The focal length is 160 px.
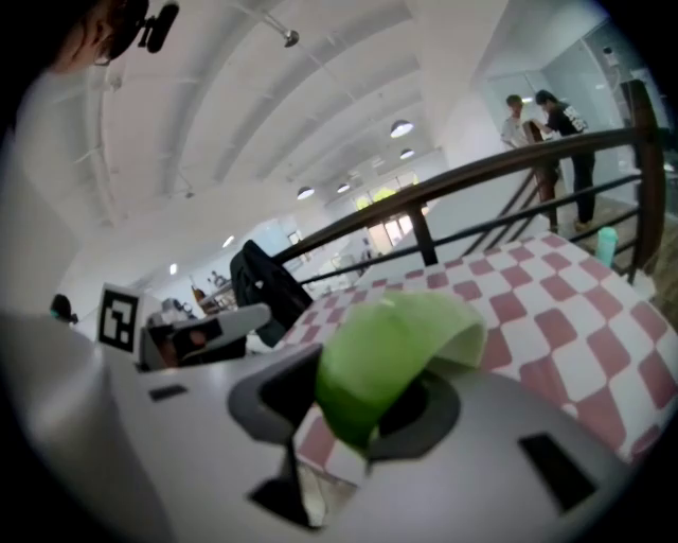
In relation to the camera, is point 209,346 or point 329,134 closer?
point 209,346

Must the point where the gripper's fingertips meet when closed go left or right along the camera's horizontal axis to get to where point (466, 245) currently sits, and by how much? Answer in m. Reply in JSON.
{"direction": "right", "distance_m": 1.497}

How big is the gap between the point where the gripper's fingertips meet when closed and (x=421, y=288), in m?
0.415

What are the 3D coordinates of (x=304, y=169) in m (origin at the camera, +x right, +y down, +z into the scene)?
(-1.328, -3.444, 5.047)

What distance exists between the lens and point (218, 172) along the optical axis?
10.390 feet

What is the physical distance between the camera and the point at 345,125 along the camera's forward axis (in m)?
3.666

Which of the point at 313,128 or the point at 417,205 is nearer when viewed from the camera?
the point at 417,205

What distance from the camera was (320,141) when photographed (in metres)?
3.983

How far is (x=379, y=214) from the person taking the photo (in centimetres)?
58.2

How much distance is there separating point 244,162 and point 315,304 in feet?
14.915

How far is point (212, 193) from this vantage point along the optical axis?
3.363 metres

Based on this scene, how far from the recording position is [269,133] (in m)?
2.842

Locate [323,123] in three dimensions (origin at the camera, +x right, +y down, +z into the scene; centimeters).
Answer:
(-46.5, -358.0, 318.8)

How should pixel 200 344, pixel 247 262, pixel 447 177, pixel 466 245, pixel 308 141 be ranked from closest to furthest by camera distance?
pixel 200 344
pixel 447 177
pixel 247 262
pixel 466 245
pixel 308 141

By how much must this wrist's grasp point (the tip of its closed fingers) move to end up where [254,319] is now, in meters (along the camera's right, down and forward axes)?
(-0.090, 0.006, 0.053)

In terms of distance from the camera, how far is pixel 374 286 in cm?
59.4

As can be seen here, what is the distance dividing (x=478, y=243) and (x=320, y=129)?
4.417 m

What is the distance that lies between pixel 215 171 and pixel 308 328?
4701 millimetres

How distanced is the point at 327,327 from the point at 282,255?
551 mm

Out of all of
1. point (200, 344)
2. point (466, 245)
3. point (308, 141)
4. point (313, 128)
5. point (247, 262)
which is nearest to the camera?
point (200, 344)

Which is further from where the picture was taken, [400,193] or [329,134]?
[329,134]

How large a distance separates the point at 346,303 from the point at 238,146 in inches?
167.27

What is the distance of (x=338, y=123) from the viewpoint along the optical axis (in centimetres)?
345.8

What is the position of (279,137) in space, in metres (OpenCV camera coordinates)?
(-1.563, -3.208, 3.166)

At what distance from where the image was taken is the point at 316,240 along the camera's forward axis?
2.443ft

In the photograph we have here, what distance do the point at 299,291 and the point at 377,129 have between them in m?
5.770

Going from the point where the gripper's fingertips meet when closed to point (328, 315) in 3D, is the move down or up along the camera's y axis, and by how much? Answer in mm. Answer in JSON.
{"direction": "down", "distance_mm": 125}
